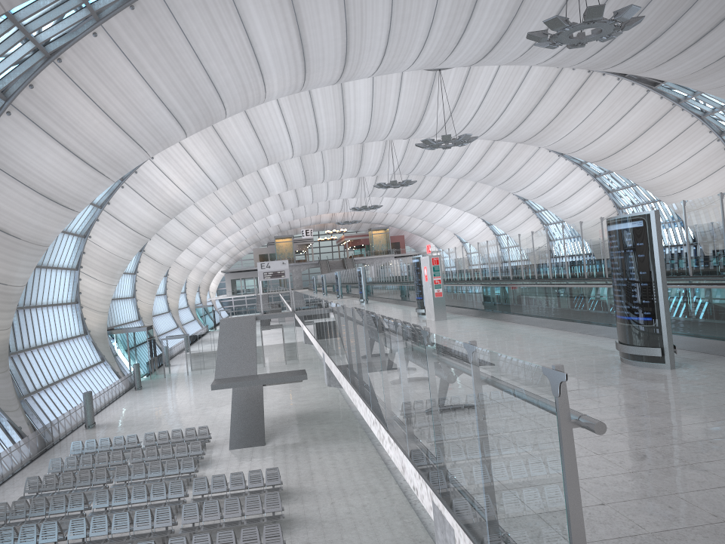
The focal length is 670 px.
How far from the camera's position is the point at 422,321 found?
18734 mm

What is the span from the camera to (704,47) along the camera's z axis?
32648 millimetres

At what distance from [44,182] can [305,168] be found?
126 feet

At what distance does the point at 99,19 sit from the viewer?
23.1 meters

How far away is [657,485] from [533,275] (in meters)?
14.8

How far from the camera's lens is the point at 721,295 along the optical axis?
8.56m

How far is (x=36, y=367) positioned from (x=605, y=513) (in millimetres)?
36776

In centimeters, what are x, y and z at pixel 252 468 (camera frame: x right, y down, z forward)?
(-390, 695, 2373)

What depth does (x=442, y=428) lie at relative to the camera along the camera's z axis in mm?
3957

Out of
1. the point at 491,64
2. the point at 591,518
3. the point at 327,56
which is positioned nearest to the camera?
the point at 591,518

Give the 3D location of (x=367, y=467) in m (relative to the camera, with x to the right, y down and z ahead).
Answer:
(0.15, 6.56, 22.53)

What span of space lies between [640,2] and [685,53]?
5.43 meters

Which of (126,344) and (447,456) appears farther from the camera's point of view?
(126,344)

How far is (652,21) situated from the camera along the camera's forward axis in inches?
1212

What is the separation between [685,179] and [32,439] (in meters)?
47.4

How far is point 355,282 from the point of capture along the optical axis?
58115mm

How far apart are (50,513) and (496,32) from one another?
2642 cm

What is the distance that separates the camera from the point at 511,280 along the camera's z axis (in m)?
19.4

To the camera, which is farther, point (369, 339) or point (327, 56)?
point (327, 56)

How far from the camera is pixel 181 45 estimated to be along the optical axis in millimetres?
25680

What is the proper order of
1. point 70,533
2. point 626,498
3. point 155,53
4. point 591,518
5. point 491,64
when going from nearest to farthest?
point 591,518, point 626,498, point 70,533, point 155,53, point 491,64

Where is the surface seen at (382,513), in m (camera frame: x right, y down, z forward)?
(0.53, 6.50, 18.08)

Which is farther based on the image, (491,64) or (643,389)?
(491,64)
